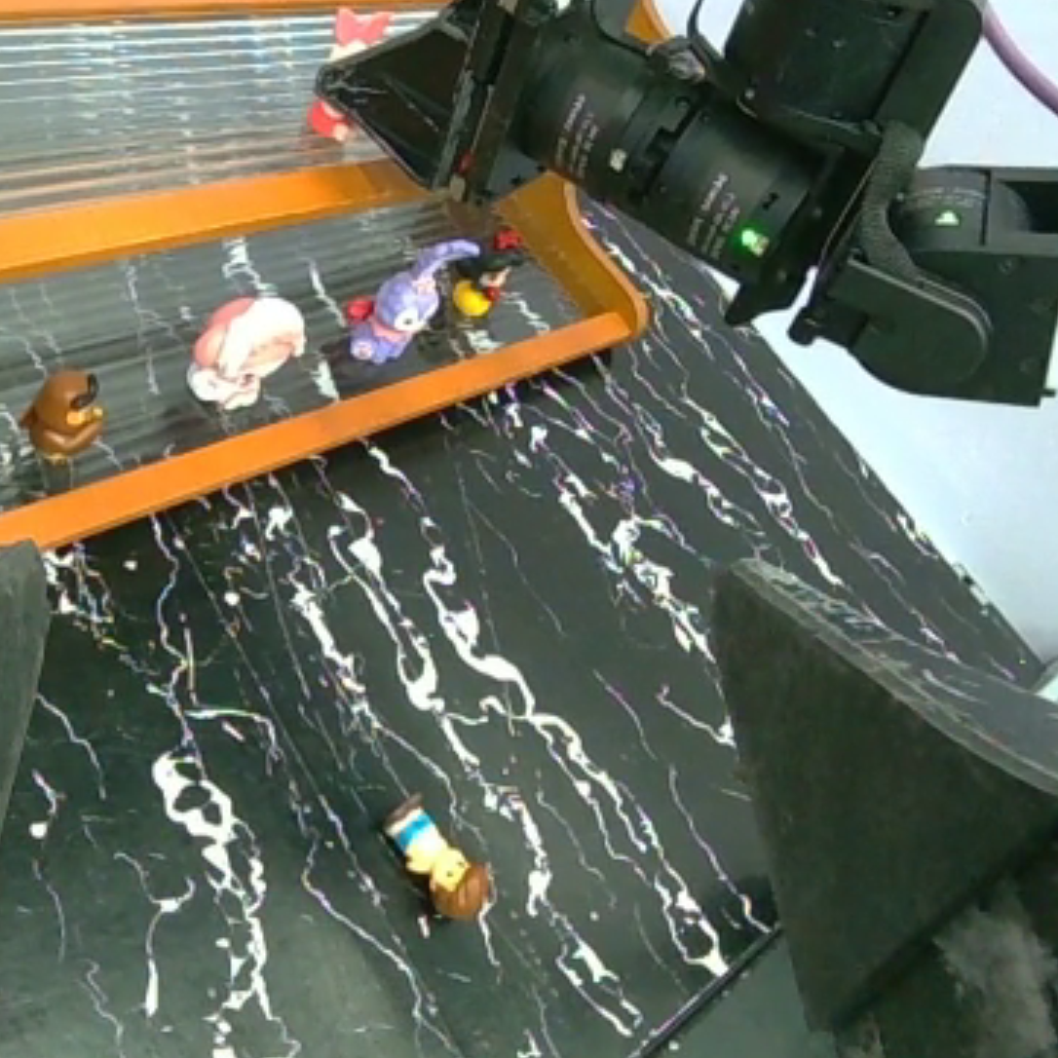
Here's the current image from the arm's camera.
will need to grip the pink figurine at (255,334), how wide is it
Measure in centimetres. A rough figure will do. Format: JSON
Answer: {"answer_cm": 4}
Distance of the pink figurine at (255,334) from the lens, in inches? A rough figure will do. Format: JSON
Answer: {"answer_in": 21}
